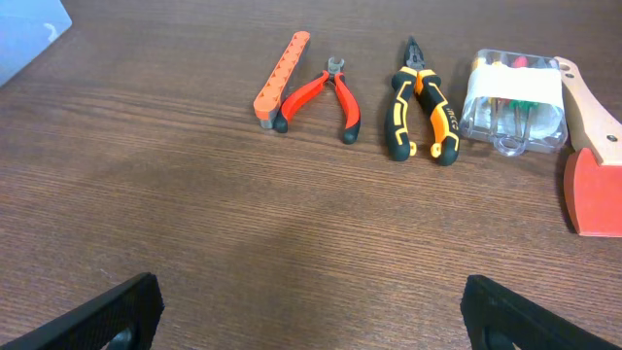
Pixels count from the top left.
- If the aim is to nudge the tan handle seen at (595,126) so it ends up nearer the orange-and-black pliers seen at (309,90), should the gripper contact the tan handle seen at (595,126) on its left or right side from the camera's perspective?
- Right
- Which horizontal direction in the camera image points from the tan handle seen at (595,126) toward the orange-and-black pliers seen at (309,90): right or left?
- Left
